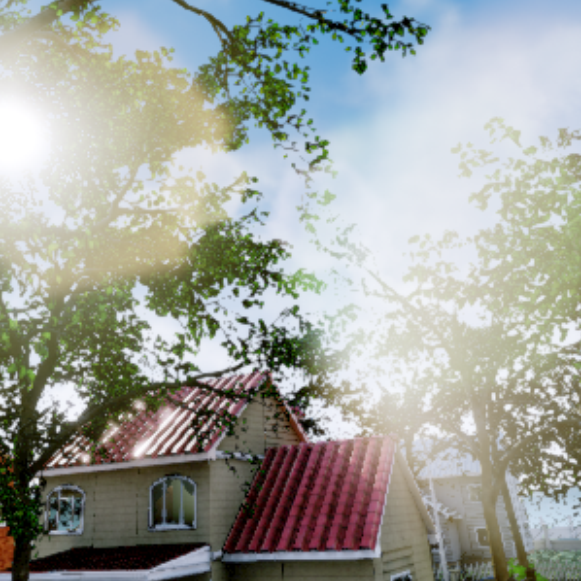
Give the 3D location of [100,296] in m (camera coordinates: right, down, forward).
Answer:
(-3.36, 0.05, 10.84)

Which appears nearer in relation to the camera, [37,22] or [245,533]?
[37,22]

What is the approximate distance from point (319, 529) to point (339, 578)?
139 centimetres

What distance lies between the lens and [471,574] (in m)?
45.1

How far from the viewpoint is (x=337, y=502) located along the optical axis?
21790 millimetres

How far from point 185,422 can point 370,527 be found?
25.4ft

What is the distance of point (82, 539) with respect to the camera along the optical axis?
77.4 ft

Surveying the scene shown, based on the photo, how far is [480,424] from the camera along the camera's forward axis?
24.2 m

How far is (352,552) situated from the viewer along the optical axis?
1979 centimetres

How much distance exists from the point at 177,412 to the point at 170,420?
567mm

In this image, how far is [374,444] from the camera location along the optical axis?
76.9 ft

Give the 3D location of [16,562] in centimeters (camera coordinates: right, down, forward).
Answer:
(-647, 623, 1532)

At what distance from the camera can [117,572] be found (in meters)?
18.8

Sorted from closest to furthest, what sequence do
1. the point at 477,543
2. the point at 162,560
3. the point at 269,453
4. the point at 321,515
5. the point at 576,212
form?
1. the point at 576,212
2. the point at 162,560
3. the point at 321,515
4. the point at 269,453
5. the point at 477,543

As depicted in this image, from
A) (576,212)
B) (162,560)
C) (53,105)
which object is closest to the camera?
(576,212)

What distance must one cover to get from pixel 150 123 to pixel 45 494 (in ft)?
61.9

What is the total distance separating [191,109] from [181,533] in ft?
51.3

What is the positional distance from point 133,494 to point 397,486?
9.33m

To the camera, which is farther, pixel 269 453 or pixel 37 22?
pixel 269 453

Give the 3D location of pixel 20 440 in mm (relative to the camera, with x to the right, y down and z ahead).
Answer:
(-6848, 3655, 16011)

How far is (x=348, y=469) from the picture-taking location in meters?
22.8

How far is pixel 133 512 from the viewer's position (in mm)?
22902

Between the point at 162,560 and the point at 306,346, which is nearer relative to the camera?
the point at 306,346
